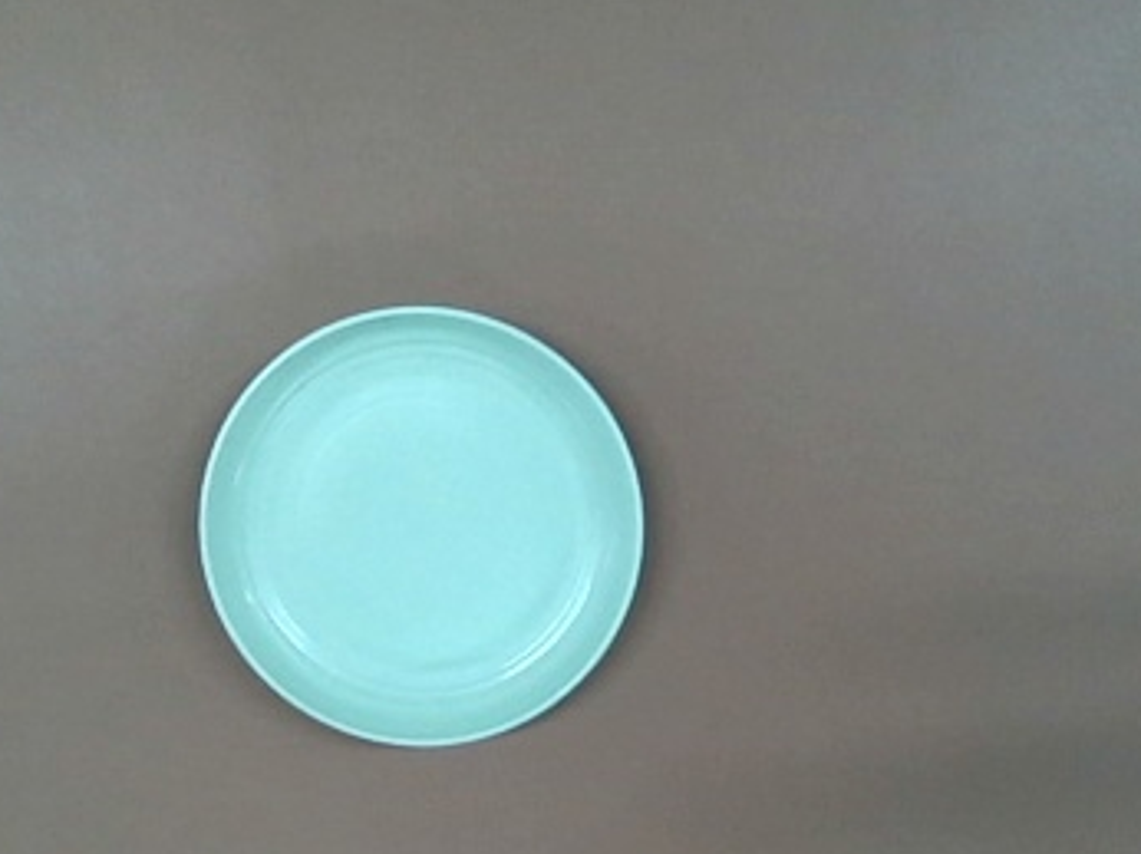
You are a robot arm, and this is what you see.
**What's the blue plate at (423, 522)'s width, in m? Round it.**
Maybe 0.20 meters.

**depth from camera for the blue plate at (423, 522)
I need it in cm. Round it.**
Close to 59 centimeters.

